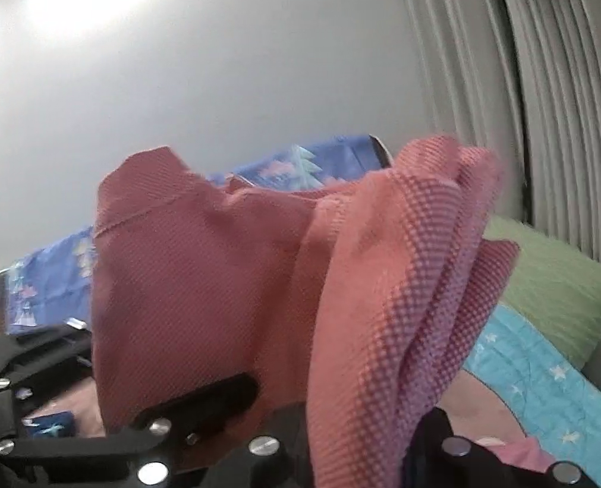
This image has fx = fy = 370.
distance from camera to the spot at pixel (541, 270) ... 0.582 m
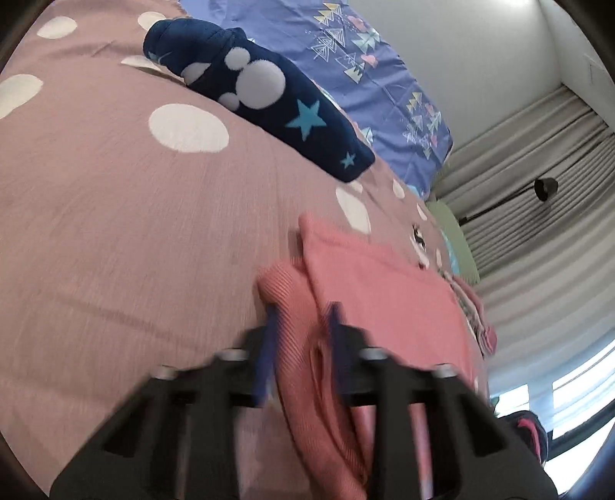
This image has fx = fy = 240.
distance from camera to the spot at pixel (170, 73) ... 0.191 m
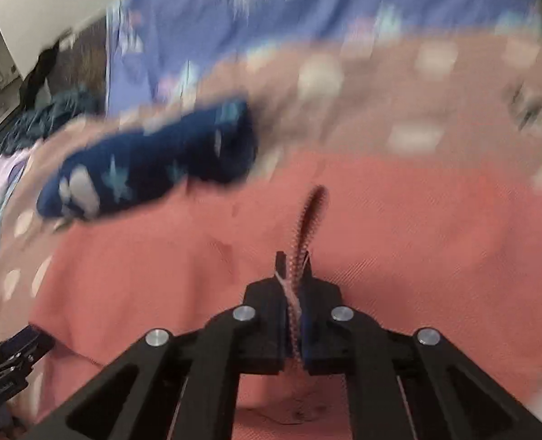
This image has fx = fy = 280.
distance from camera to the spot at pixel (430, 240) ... 0.143 m
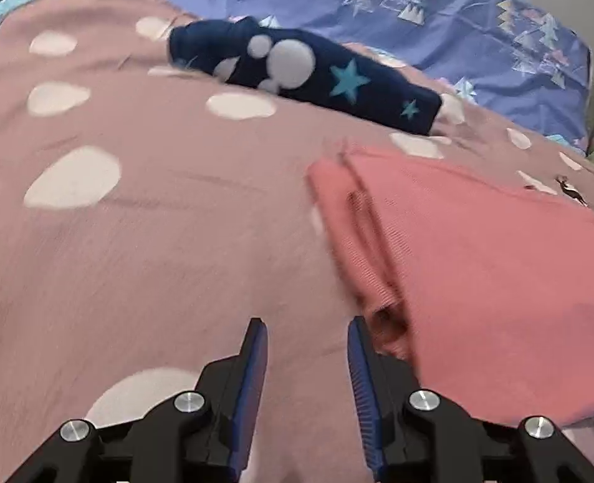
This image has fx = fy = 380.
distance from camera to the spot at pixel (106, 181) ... 0.226 m
